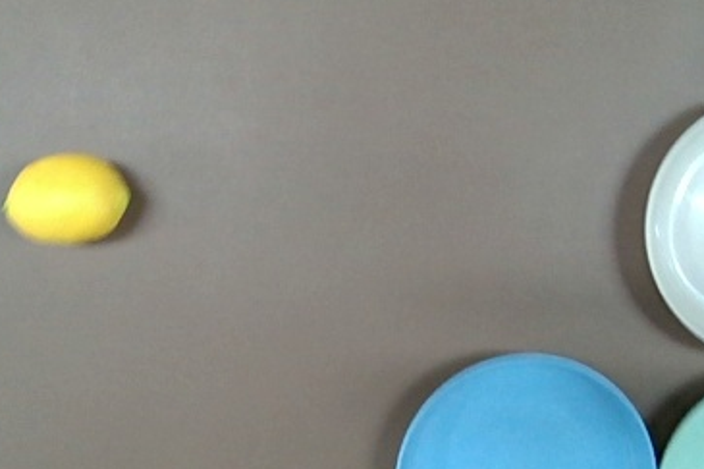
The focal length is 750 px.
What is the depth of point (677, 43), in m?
0.564
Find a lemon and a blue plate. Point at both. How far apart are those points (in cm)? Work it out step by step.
Lemon: at (68, 199), depth ≈ 52.7 cm
Blue plate: at (531, 421), depth ≈ 57.4 cm
Offset across the image ≈ 38.0 cm
Depth offset = 57.4 − 52.7 = 4.7 cm
Total distance = √(offset across the image² + depth offset²) = √(38.0² + 4.7²) = 38.3 cm
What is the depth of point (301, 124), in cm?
57.0
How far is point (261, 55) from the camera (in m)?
0.567
